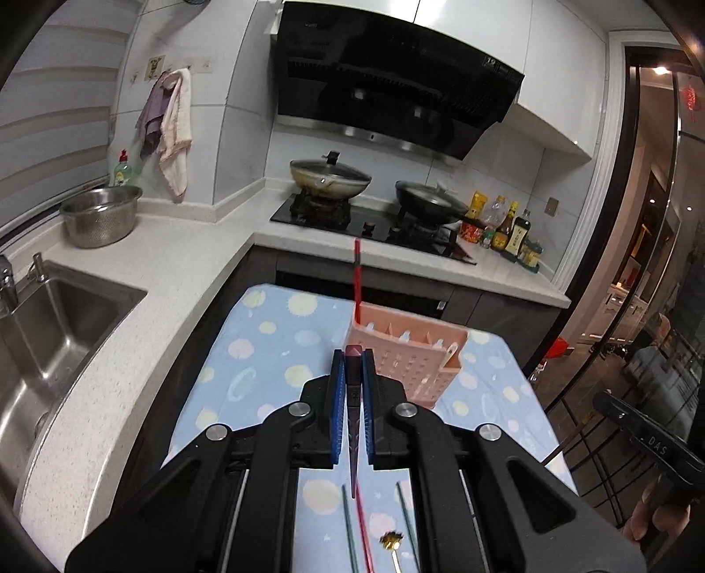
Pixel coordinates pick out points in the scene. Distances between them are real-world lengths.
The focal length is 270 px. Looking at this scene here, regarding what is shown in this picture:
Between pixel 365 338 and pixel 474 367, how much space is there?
339 mm

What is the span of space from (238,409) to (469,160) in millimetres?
1419

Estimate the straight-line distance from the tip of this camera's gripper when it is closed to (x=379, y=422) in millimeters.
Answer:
55

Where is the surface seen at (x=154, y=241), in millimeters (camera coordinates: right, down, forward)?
(-513, -115, 556)

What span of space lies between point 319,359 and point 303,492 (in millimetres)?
242

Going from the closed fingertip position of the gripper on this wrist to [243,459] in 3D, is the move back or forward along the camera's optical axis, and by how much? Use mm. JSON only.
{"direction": "back", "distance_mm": 67}

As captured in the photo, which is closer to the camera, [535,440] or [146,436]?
[146,436]

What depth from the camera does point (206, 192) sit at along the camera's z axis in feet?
2.239

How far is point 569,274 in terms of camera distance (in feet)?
3.155

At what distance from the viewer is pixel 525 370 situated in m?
1.182

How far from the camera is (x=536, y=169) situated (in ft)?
3.944

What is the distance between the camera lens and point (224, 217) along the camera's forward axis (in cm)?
78.2

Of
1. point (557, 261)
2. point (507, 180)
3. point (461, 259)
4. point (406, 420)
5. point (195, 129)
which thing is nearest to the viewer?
point (406, 420)

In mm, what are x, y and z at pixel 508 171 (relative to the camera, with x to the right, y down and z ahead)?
(857, -630, 1220)

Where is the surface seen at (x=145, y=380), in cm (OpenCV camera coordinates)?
(-27.1, 12.3, 26.0)

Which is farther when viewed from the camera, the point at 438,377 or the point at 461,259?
the point at 461,259

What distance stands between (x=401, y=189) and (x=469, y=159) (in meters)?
0.526

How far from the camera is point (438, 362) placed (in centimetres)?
36.1

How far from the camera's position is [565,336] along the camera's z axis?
1899 millimetres

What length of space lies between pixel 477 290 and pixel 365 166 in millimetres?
771

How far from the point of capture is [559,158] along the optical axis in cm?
102.2

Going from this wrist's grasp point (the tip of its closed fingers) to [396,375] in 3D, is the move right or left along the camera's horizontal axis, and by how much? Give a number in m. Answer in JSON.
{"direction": "right", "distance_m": 0.063}

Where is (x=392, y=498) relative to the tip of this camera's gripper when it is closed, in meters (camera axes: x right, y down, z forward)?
(0.052, 0.244, 0.142)

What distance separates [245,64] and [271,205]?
1.828ft

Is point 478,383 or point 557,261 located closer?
point 478,383

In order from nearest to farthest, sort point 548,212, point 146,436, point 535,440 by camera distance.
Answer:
point 146,436 → point 535,440 → point 548,212

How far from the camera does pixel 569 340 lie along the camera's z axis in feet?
6.392
